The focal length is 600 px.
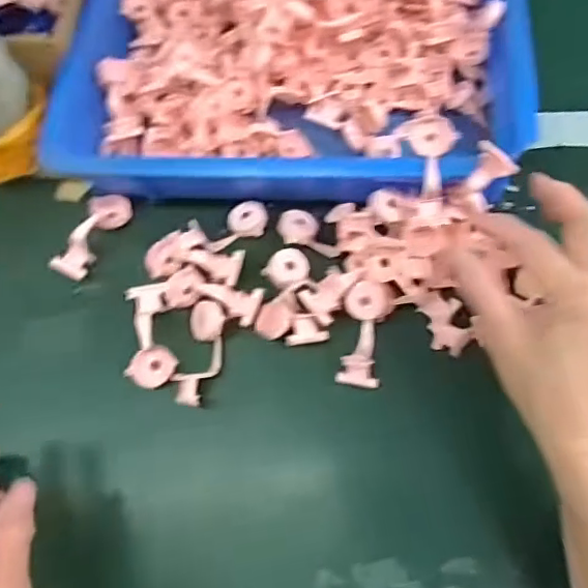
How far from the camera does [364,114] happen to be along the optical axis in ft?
1.58

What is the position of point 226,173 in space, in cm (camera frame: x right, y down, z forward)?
(-5.4, -10.1, 48.8)

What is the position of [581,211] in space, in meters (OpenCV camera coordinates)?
(0.171, -0.050, 0.340)

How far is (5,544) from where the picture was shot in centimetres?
34.3

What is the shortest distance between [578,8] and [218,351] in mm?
1203

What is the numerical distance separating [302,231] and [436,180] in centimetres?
11.6

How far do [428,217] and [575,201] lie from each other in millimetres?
111

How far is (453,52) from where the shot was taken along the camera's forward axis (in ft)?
1.60

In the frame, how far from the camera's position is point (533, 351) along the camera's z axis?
33.0 centimetres

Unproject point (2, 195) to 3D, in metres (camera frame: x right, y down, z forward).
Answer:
(-0.243, -0.086, 0.518)

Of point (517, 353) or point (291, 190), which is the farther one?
point (291, 190)

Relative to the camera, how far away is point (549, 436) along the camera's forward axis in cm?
33.9

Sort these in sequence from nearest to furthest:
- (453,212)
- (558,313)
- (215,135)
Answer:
(558,313)
(453,212)
(215,135)

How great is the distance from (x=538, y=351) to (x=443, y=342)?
0.11 metres

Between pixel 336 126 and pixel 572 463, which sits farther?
pixel 336 126

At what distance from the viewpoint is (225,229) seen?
493 mm

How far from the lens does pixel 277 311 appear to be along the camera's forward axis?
18.08 inches

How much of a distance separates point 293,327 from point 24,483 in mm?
189

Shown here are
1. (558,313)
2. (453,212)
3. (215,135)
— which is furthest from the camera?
(215,135)

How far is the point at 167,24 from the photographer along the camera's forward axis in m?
0.54

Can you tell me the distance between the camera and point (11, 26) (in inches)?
20.28

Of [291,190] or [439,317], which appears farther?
[291,190]

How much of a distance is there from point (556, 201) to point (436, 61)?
0.668ft
